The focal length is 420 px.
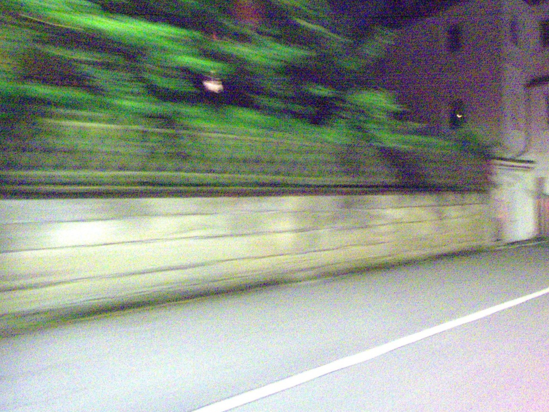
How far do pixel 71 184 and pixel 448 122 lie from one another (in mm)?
14644

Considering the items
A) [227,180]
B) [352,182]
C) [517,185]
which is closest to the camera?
[227,180]

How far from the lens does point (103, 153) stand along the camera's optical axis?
572cm

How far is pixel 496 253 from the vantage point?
9.59m

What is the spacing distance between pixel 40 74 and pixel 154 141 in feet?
7.37

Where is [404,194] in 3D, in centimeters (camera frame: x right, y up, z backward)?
(273, 23, -851)

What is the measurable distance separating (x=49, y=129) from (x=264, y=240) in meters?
3.14

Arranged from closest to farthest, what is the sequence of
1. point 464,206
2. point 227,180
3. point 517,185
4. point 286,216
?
point 227,180 → point 286,216 → point 464,206 → point 517,185

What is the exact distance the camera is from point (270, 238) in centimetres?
659

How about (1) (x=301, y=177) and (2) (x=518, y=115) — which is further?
(2) (x=518, y=115)

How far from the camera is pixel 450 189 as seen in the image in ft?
31.2

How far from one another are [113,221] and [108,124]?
3.77ft

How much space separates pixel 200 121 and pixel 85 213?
2103 millimetres

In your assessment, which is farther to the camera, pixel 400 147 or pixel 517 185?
pixel 517 185

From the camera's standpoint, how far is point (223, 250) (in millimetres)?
6129

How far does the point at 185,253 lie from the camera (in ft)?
19.1

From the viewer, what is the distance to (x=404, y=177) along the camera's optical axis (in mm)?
8701

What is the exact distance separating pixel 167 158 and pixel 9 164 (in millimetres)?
1733

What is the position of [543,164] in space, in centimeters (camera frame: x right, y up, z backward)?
(1011, 150, -1474)

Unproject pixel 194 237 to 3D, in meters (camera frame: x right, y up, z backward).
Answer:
(-1.08, -0.41, -5.89)

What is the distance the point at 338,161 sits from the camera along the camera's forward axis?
751cm

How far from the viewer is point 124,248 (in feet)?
17.5

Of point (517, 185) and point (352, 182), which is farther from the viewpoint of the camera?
point (517, 185)
